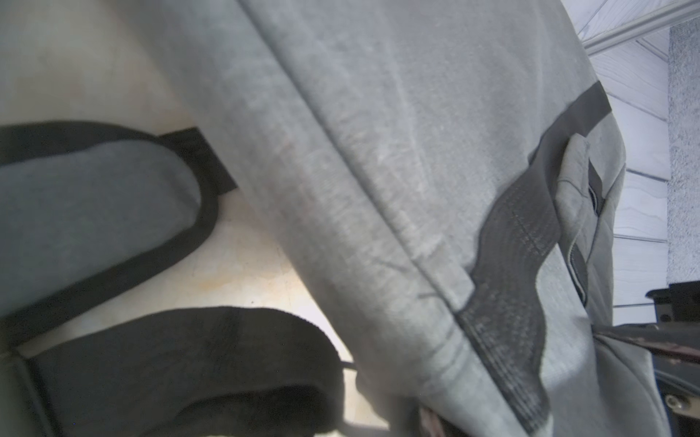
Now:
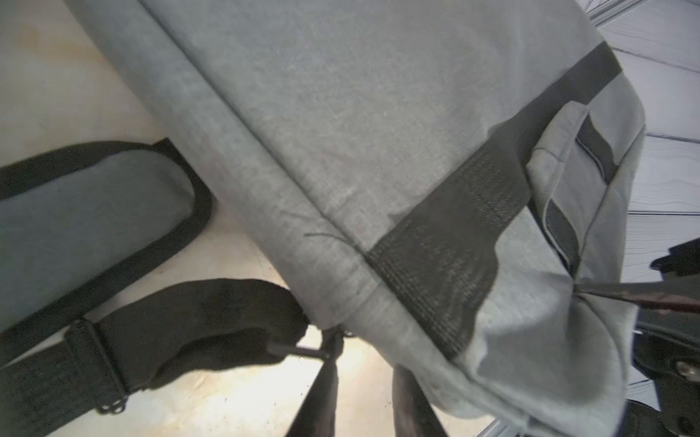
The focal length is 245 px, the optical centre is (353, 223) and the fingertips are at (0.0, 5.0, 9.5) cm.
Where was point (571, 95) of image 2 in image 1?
[575, 128]
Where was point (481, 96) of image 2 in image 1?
[518, 122]
